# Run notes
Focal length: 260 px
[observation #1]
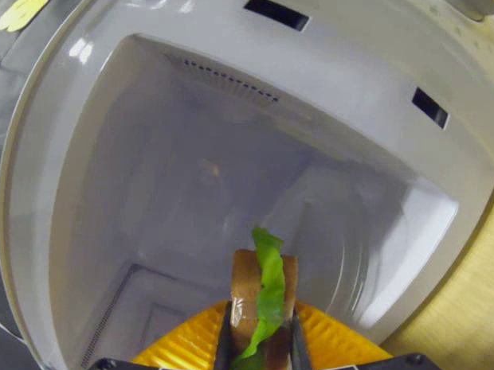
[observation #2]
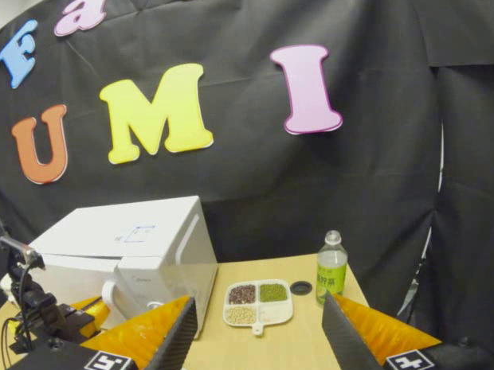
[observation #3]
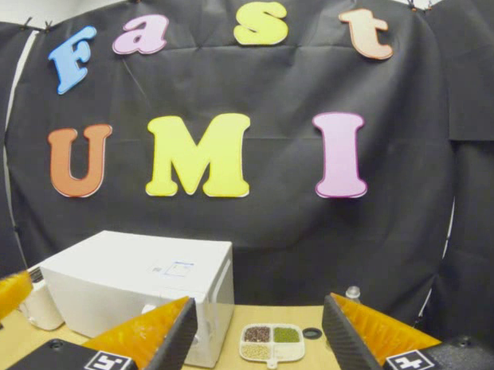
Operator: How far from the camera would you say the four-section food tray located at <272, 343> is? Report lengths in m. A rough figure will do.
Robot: 0.52 m, roughly.
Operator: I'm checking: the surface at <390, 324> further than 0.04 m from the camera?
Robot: Yes
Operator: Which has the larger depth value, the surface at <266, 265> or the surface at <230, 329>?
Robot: That would be the surface at <266, 265>.
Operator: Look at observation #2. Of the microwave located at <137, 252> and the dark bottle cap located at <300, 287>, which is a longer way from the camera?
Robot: The dark bottle cap is further away.
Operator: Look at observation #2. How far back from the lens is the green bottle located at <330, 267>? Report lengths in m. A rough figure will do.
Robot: About 0.44 m.
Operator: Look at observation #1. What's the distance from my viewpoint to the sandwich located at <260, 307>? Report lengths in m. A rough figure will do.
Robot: Close to 0.10 m.
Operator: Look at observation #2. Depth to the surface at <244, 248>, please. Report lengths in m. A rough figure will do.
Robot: Looks like 0.84 m.
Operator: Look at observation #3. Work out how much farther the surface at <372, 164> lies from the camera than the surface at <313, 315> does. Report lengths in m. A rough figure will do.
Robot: Around 0.10 m deeper.
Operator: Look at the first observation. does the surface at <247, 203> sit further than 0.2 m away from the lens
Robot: Yes
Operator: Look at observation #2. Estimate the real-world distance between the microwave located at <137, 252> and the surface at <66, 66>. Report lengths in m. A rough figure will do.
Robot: It comes to 0.83 m.
